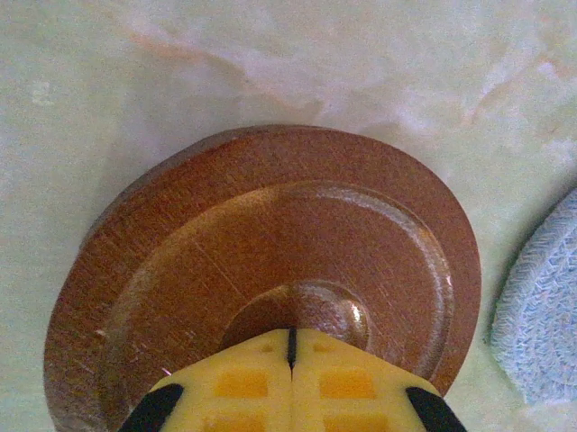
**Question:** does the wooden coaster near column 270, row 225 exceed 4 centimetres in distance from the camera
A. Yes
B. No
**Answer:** A. Yes

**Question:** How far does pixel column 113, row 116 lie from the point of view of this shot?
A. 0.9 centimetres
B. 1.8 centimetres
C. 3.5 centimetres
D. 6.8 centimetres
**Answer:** D. 6.8 centimetres

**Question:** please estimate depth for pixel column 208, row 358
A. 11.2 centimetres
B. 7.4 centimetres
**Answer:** B. 7.4 centimetres

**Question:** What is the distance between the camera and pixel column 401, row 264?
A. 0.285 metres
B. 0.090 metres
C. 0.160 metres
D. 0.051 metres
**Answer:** B. 0.090 metres

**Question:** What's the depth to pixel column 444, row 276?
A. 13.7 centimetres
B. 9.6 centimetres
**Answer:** B. 9.6 centimetres

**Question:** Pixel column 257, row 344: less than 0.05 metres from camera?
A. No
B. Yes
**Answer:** A. No

